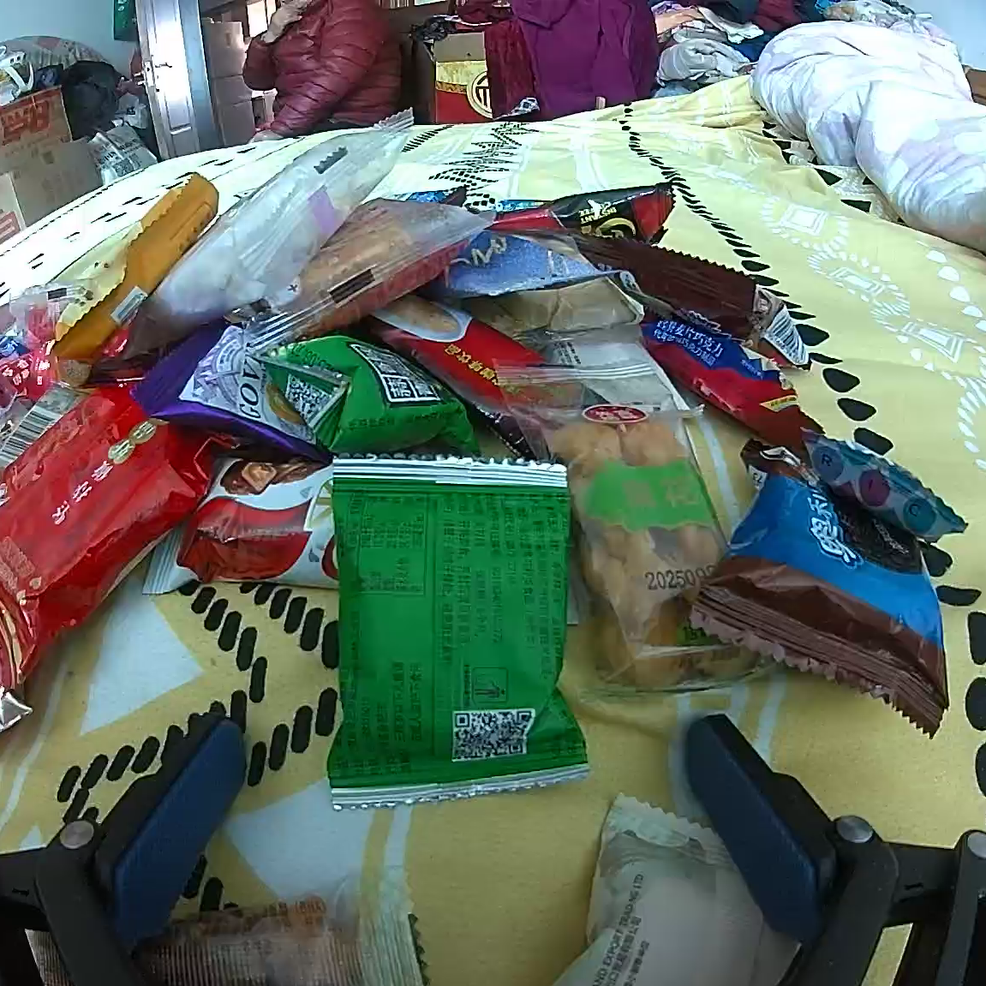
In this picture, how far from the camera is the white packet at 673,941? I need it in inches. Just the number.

2.5

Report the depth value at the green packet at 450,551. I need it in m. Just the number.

0.102

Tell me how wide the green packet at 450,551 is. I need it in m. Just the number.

0.043

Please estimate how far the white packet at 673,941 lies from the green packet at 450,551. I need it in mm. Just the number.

82

